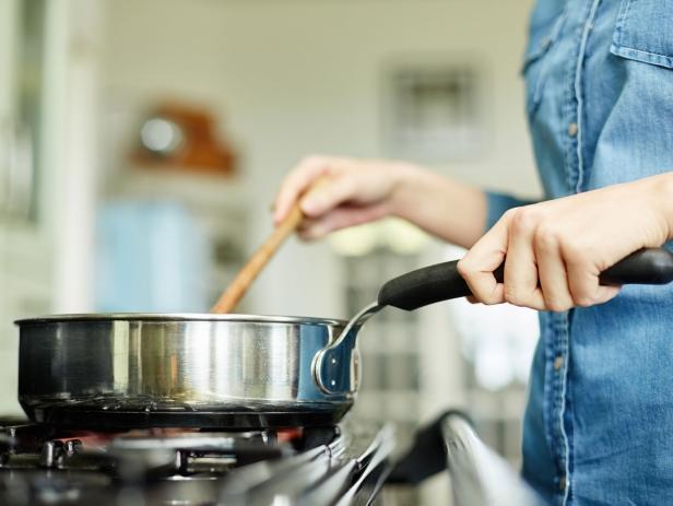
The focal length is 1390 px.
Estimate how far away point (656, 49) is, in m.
1.096
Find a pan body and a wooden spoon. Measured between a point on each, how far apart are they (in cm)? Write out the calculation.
Pan body: at (177, 369), depth ≈ 100.7 cm
Wooden spoon: at (260, 259), depth ≈ 126.5 cm
Difference across the image ≈ 9.1 cm
Depth difference = 126.5 − 100.7 = 25.8 cm
Distance = √(difference across the image² + depth difference²) = √(9.1² + 25.8²) = 27.4 cm
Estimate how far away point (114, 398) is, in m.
1.013
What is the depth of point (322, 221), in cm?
134.9
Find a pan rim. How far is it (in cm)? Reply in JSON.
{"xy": [178, 319], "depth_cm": 100.9}
